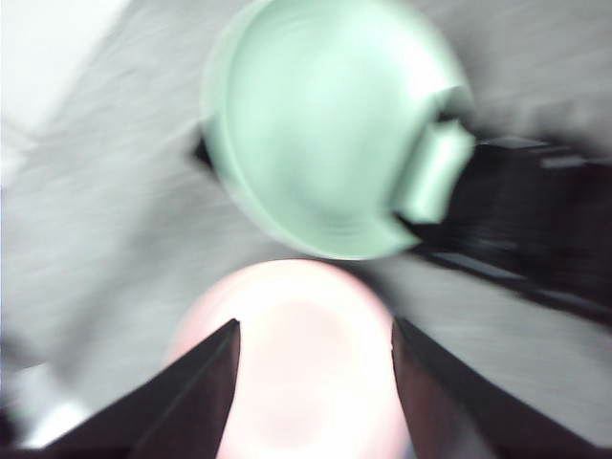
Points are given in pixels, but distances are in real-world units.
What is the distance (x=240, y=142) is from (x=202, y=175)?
228 mm

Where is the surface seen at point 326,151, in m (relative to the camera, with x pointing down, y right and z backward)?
(-0.059, 0.010, -0.329)

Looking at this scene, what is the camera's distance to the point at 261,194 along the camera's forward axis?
0.29m

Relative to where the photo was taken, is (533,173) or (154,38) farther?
(154,38)

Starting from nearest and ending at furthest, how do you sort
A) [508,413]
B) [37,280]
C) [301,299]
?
[508,413] → [301,299] → [37,280]

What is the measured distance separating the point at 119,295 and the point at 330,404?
0.29m

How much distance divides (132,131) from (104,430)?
0.61m

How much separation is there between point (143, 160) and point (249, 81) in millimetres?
326

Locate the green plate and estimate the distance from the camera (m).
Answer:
(335, 125), 0.333 m

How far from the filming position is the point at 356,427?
0.32 m

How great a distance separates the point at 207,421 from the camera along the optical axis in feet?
0.31

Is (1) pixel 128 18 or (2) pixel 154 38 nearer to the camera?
(2) pixel 154 38

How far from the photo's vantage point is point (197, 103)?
0.56 m

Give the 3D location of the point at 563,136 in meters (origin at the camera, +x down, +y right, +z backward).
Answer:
(-0.070, 0.191, -0.331)

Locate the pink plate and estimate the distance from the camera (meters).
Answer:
[297, 355], 0.360 meters

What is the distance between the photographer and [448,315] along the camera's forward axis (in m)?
0.32

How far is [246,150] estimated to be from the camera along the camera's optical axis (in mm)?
295

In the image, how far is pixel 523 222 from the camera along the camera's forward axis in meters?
0.31

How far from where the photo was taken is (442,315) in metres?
0.32
